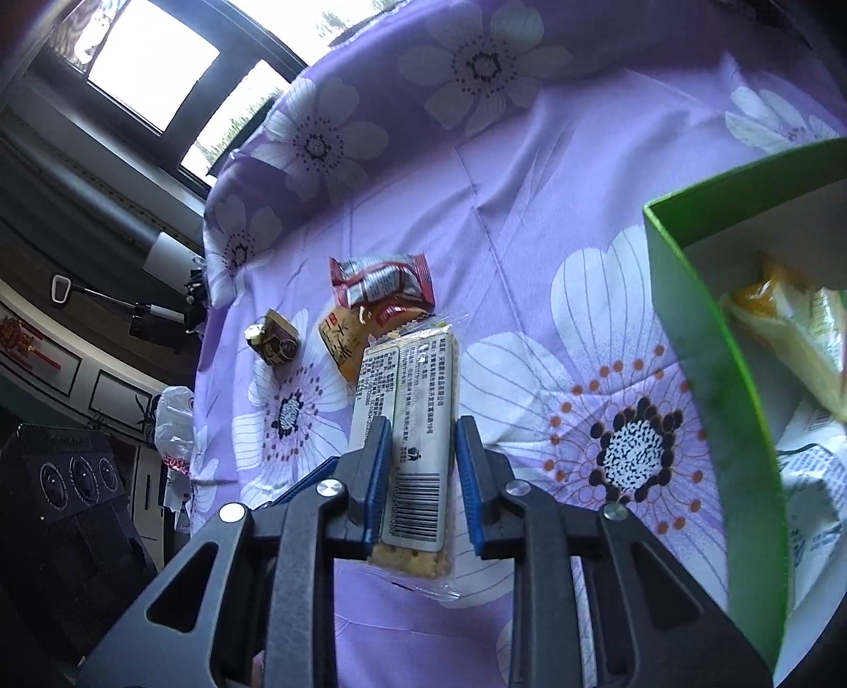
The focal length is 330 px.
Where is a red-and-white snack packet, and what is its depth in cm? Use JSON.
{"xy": [366, 280], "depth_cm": 23.9}
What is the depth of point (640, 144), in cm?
18.2
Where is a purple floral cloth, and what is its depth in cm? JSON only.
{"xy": [498, 139], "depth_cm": 29.1}
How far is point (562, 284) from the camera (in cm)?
18.7
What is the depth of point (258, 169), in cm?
45.5
